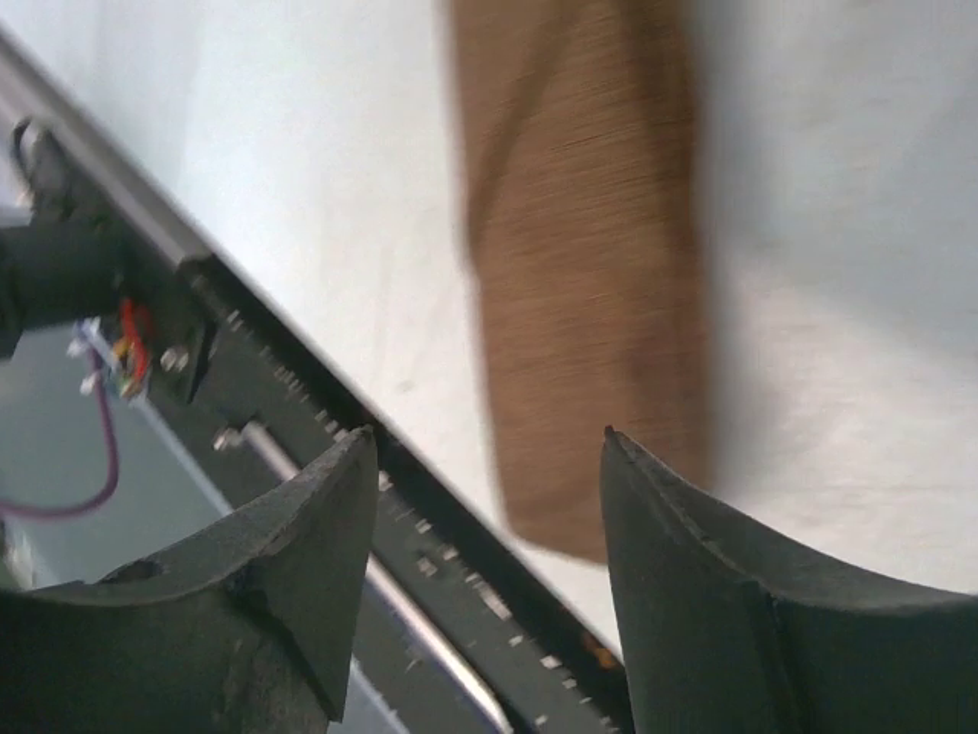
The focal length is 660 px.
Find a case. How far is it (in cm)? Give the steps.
Pixel: (582, 276)
Endpoints: (474, 286), (704, 265)
Size in the image = √((704 - 474)² + (286 - 265)²) = 231 px
Actual size ≈ 7.5 cm
Depth = focal length × actual size / size in the image = 660 × 7.5 / 231 = 21.4 cm
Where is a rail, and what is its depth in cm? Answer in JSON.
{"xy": [301, 383], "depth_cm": 33.6}
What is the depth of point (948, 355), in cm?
16.8
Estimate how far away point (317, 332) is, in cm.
31.7
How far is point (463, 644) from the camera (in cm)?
30.8
